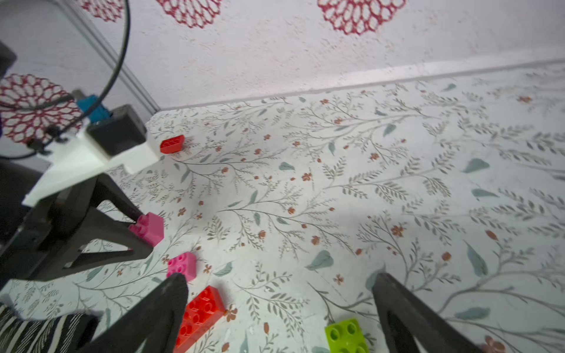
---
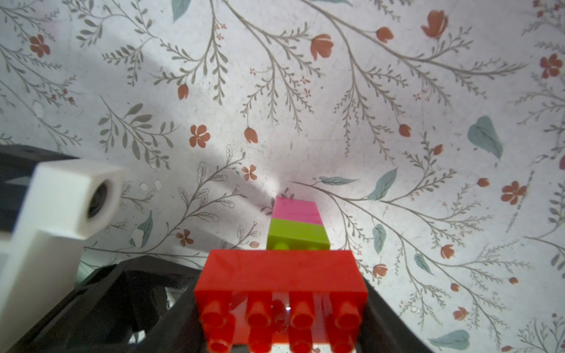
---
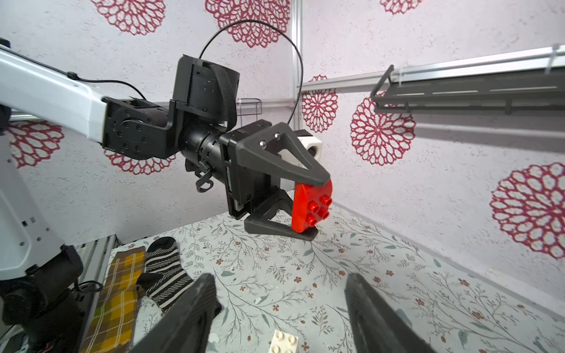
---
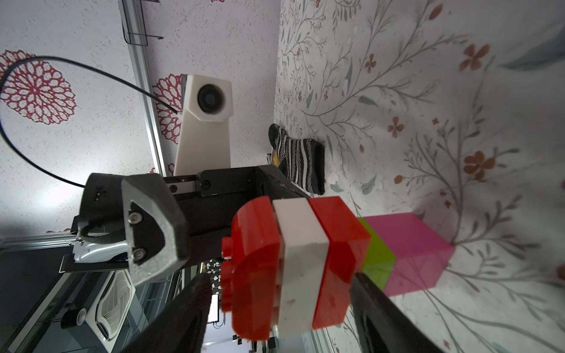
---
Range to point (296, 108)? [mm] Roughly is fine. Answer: 382
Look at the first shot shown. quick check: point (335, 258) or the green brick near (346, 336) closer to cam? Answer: green brick near (346, 336)
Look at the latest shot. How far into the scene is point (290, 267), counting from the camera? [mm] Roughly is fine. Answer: 87
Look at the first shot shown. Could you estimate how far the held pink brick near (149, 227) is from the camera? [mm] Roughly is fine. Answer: 218
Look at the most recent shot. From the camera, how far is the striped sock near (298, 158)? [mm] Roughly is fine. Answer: 353
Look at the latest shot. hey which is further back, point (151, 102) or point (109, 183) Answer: point (151, 102)
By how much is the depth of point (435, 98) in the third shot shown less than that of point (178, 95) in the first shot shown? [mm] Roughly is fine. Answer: 302
